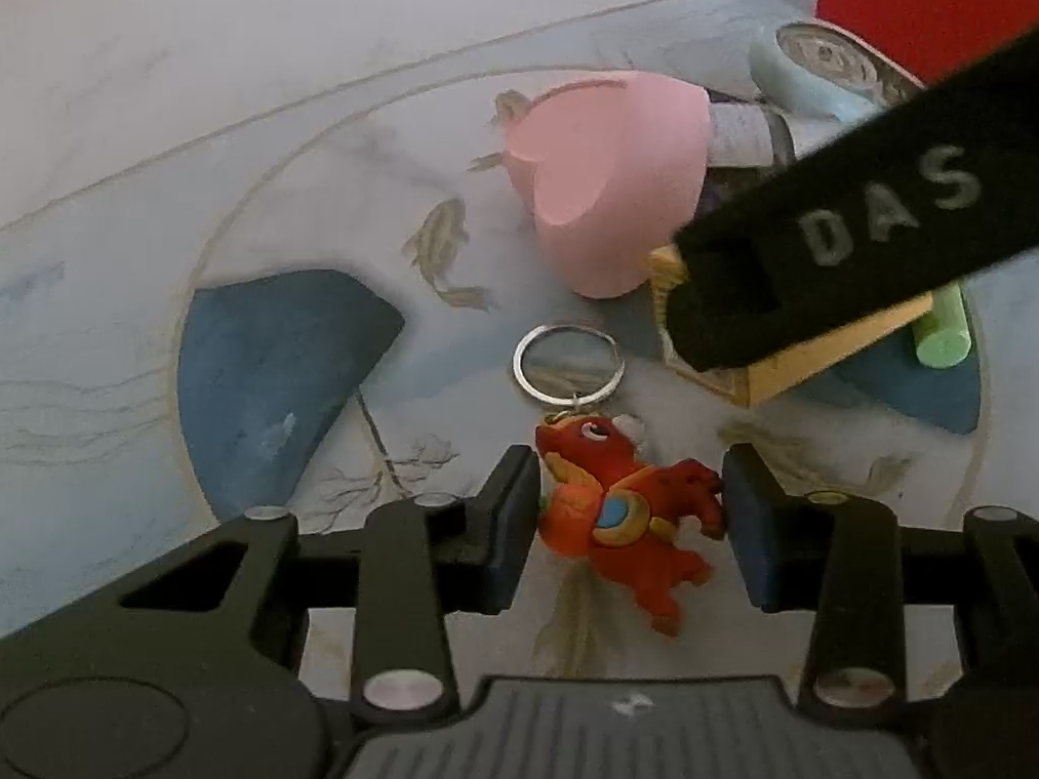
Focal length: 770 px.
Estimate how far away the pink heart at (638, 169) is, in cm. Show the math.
True size ≈ 5.3 cm
Opposite edges: (532, 215), (709, 139)
Size in the image = √((709 - 532)² + (215 - 139)²) = 193 px
Distance from the camera = focal length · true size / size in the image = 770 · 5.3 / 193 = 21.1 cm
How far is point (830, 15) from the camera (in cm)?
34.7
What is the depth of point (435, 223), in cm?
24.0
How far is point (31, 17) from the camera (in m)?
0.342
